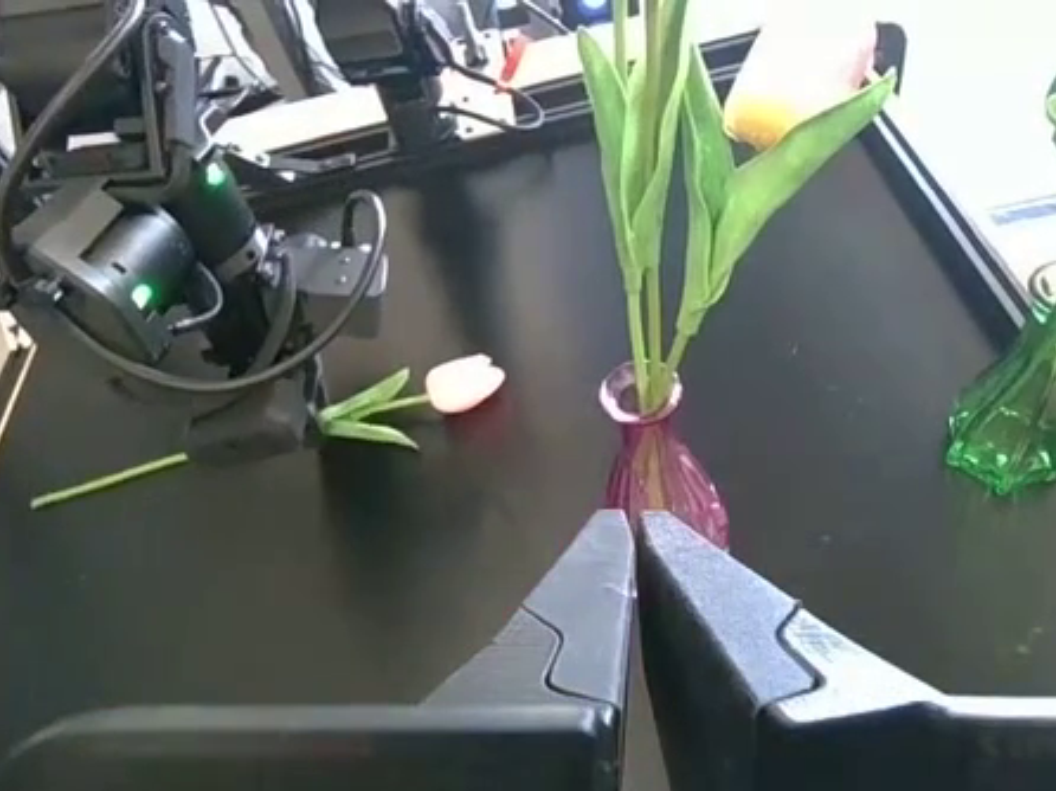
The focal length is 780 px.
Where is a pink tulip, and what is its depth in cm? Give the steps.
Pixel: (465, 380)
Endpoints: (430, 399), (495, 367)
Span in the image = √((495 - 430)² + (399 - 367)²) = 72 px
Real span ≈ 4.8 cm
Distance from the camera = focal length · real span / span in the image = 780 · 4.8 / 72 = 52.0 cm
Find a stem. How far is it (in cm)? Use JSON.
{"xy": [95, 484], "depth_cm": 54.5}
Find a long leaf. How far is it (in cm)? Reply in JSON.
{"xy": [370, 399], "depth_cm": 53.3}
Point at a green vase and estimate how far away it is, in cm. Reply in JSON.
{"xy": [1012, 422], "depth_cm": 39.3}
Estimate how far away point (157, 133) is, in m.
0.333
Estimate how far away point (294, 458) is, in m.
0.531
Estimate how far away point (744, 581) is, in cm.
8.2
